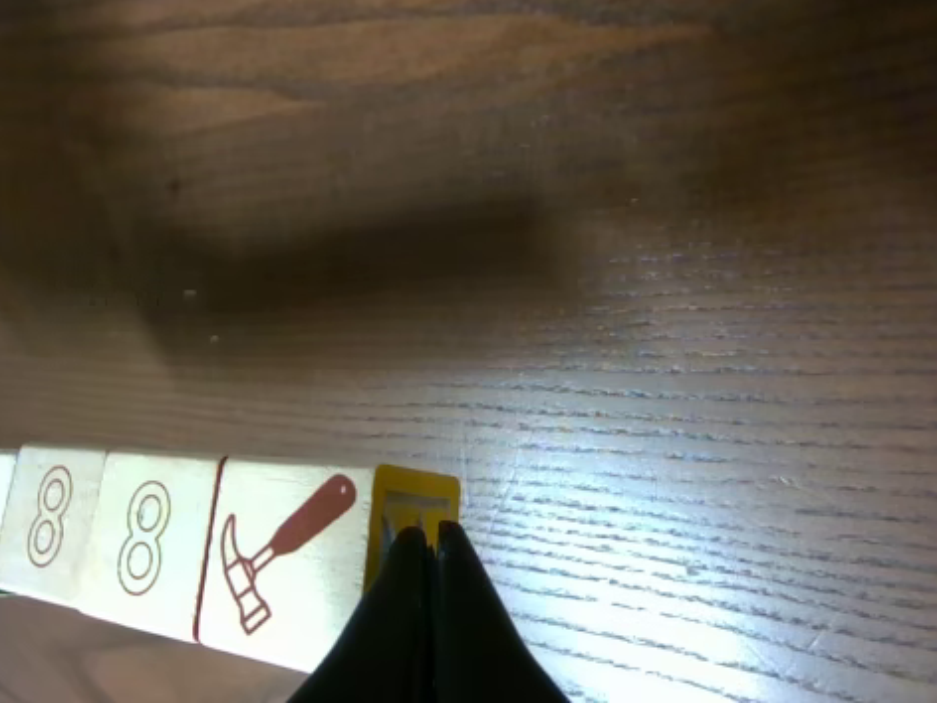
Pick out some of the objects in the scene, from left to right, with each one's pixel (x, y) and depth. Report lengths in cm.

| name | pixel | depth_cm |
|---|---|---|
| white block | [143, 568] | 11.9 |
| white block | [288, 545] | 10.6 |

